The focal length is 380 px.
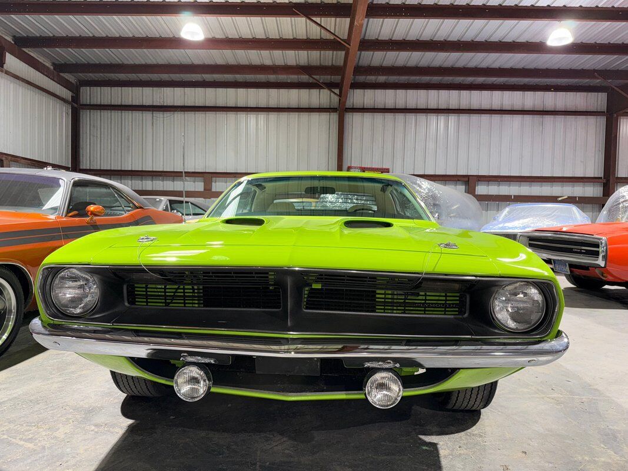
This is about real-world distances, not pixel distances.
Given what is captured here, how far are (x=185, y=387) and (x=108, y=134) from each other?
40.9 feet

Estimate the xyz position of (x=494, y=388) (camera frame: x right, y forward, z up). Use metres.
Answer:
(0.84, 1.76, -0.71)

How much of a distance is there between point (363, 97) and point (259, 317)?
10996mm

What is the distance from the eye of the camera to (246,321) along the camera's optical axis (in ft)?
4.47

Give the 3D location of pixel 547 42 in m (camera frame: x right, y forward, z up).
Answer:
(4.83, 7.85, 3.98)

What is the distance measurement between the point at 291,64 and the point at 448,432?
10.4 m

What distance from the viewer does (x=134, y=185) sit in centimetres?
1168

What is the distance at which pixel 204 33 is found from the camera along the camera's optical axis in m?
8.75

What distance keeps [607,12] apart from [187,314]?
9.66 metres

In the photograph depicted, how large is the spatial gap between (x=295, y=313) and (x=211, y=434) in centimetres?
82

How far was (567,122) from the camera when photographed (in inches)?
446

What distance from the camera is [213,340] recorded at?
4.20 ft

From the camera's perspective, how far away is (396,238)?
1.51m

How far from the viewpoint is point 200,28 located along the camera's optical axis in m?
7.59

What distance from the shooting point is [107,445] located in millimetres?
1615

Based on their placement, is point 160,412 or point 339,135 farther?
point 339,135

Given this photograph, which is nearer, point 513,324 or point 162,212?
point 513,324

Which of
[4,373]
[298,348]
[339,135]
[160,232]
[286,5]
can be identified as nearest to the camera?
[298,348]

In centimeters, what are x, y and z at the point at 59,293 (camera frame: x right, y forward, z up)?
(-99, 147, -22)

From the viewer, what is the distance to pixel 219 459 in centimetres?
152

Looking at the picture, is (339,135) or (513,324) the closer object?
(513,324)

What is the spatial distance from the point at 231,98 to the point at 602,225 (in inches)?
392

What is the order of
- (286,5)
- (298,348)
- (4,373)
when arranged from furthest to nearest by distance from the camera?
(286,5) → (4,373) → (298,348)
